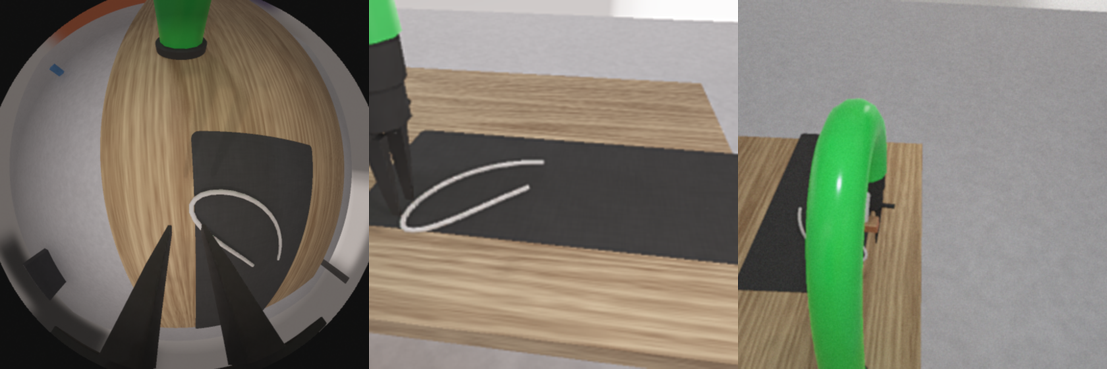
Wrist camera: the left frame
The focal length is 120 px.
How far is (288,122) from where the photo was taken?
148mm

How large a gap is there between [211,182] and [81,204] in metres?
1.287

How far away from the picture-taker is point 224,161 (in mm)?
153

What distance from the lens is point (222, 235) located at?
6.51 inches

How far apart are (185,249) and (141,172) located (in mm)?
127

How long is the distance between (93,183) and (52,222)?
3.499 ft

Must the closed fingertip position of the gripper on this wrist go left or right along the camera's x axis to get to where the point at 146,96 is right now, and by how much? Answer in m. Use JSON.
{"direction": "left", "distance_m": 0.055}

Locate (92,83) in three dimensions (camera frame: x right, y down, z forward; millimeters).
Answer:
(-985, -1084, 746)

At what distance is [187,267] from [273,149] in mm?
233

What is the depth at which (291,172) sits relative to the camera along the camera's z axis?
0.519ft

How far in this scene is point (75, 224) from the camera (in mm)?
924

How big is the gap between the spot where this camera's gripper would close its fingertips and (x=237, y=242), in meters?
0.111

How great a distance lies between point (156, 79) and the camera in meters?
0.135

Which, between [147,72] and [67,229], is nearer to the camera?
[147,72]

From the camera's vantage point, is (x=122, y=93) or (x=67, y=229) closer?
(x=122, y=93)

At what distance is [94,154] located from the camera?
33.60 inches

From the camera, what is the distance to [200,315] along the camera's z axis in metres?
0.199

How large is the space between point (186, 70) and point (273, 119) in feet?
0.519

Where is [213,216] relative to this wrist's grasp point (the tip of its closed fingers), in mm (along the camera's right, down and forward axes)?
(38, 1, 50)

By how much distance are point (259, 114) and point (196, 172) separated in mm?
137

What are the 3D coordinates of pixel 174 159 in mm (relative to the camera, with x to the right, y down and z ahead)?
(-13, -30, 151)

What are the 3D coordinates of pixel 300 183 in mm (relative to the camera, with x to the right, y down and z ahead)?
(220, -2, 162)

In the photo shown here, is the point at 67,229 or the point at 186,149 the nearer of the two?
the point at 186,149

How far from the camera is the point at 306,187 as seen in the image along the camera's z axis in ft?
0.538

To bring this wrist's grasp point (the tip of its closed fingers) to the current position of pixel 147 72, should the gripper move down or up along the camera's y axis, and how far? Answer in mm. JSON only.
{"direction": "up", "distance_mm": 217}
